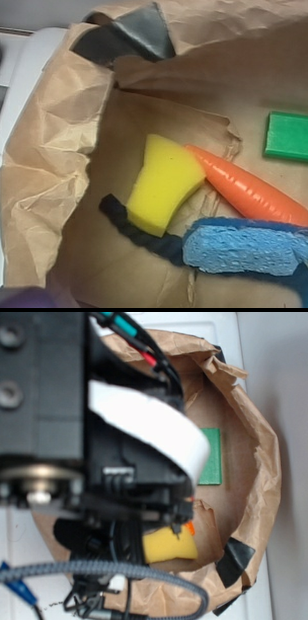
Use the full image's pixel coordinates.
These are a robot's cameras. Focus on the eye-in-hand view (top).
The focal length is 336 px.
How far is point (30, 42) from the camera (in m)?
0.264
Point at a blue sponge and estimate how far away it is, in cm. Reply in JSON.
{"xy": [249, 246], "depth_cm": 18.4}
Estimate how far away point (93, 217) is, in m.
0.240
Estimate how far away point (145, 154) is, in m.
0.209
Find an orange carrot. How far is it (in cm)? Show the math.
Pixel: (251, 187)
Edges: (234, 208), (253, 175)
Apparent size = √((253 - 234)² + (208 - 175)²) = 38 px
Physical size ≈ 2.5 cm
Depth = focal length · physical size / apparent size = 336 · 2.5 / 38 = 22.1 cm
